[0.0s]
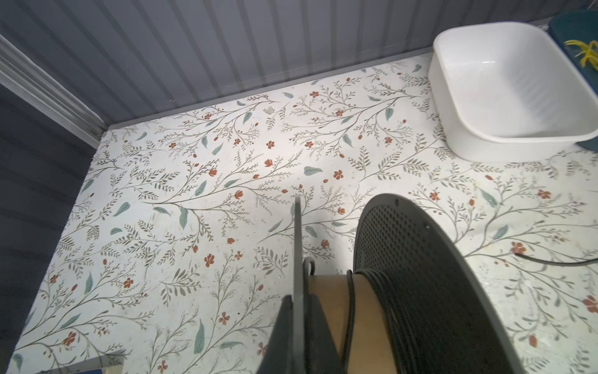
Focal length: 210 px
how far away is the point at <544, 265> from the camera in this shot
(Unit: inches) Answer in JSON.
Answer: {"result_in": 9.8}
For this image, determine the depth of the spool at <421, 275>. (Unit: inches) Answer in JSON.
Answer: {"result_in": 4.1}
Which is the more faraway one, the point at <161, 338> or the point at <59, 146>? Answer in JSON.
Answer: {"result": "point at <59, 146>"}
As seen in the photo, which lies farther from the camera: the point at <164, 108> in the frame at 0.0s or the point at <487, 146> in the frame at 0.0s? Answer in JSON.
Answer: {"result": "point at <164, 108> in the frame at 0.0s"}
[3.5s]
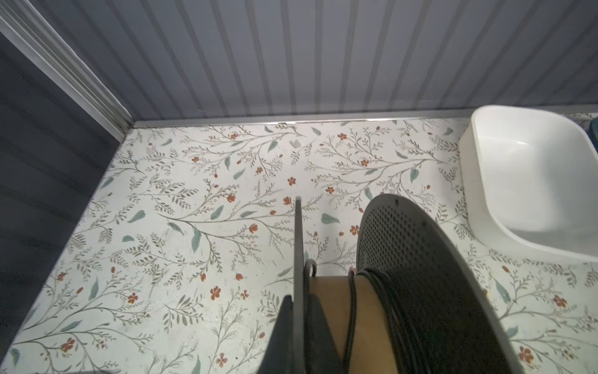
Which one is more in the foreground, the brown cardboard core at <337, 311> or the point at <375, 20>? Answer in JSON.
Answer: {"result": "brown cardboard core at <337, 311>"}
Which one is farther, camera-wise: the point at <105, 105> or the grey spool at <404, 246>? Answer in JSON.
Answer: {"result": "point at <105, 105>"}
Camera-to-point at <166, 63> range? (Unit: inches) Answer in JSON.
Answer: {"result_in": 16.6}
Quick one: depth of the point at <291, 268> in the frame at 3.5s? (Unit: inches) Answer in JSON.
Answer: {"result_in": 12.8}
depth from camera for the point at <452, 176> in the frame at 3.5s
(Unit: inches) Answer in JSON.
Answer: {"result_in": 15.1}
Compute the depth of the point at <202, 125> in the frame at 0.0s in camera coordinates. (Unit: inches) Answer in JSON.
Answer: {"result_in": 17.8}
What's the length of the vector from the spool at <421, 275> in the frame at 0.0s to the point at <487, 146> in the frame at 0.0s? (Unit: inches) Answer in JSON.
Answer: {"result_in": 10.6}
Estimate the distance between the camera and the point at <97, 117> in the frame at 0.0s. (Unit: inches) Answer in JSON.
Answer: {"result_in": 20.2}
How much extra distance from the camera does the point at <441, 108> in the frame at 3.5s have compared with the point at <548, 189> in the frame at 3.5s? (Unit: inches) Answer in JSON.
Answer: {"result_in": 5.4}
